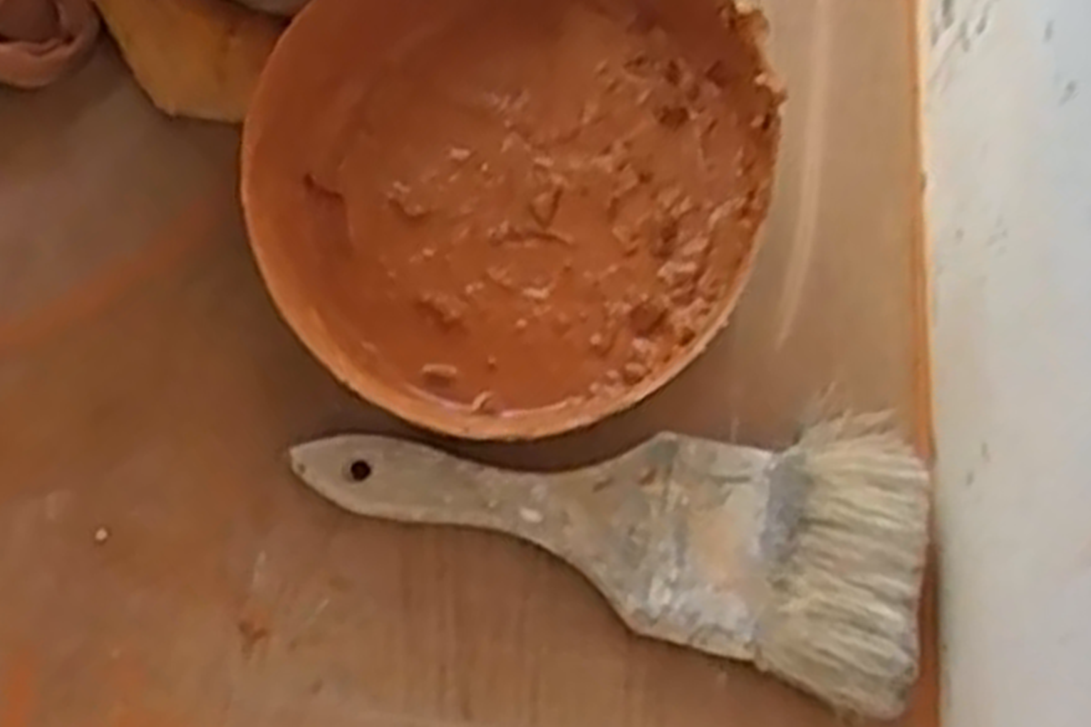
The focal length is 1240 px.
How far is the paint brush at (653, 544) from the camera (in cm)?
39.5
